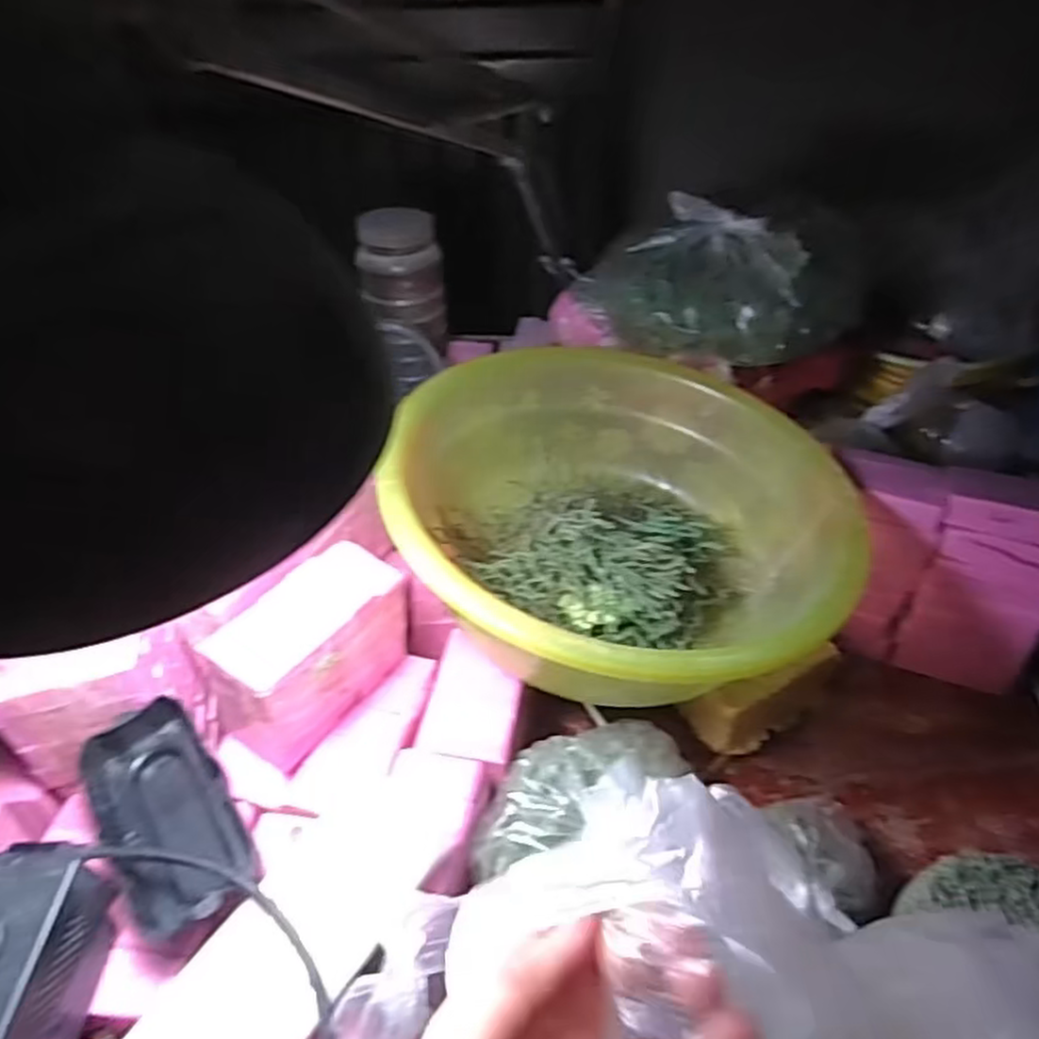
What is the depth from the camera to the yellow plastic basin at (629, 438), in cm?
43.8
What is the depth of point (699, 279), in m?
0.519
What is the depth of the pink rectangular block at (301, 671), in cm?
37.7
